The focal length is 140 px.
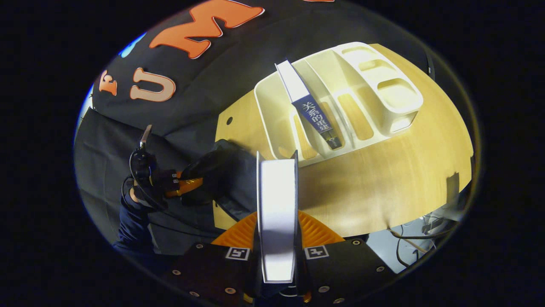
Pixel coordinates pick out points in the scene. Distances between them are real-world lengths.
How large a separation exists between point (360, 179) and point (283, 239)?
269mm

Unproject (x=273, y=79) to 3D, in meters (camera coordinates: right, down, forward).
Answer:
(-0.002, -0.230, 0.309)

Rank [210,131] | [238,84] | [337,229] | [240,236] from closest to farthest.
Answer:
[240,236] < [337,229] < [238,84] < [210,131]

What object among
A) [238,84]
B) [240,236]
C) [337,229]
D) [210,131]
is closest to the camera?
[240,236]

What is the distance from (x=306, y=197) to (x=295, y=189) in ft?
0.899

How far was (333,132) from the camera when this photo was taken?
23.0 centimetres

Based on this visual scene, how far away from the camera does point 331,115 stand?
358mm

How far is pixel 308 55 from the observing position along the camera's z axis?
42.0 cm

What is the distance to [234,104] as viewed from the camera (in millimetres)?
745

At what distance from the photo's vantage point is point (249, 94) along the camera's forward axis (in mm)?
670

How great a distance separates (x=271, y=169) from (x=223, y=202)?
487 mm

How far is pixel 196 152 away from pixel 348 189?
1056 mm

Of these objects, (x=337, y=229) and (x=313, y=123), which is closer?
(x=313, y=123)

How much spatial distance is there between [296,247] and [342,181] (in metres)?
0.278

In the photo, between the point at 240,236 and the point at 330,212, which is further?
the point at 330,212

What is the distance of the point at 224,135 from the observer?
2.364 feet

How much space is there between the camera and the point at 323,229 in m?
0.092

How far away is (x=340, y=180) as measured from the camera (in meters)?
0.310

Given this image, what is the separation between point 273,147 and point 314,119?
127mm

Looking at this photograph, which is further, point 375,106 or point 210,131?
point 210,131

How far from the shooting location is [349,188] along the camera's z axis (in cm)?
29.0

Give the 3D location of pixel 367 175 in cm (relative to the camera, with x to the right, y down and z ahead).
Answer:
(22.1, 5.0, 27.1)

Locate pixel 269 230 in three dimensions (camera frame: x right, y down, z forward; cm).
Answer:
(-0.4, 7.1, 10.1)
